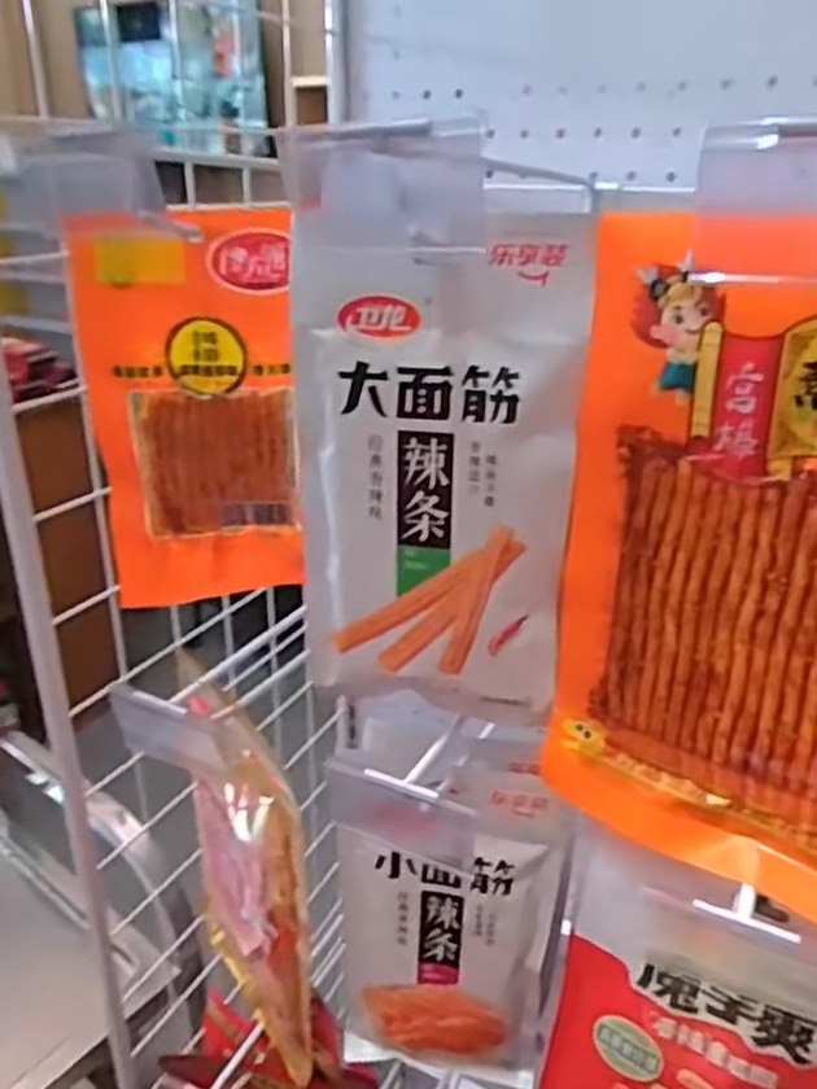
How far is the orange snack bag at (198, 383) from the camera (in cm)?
43.9
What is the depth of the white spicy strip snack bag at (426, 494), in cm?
37.3
